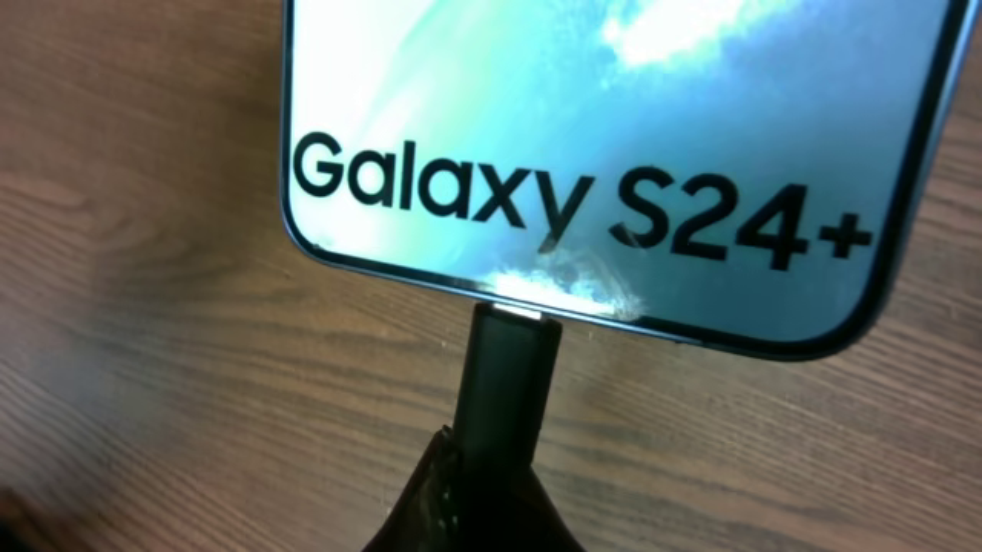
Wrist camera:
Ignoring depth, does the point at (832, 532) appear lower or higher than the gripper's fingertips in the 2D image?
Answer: Lower.
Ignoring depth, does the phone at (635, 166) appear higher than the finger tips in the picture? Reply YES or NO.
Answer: YES.
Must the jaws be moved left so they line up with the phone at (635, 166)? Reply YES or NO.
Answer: NO.
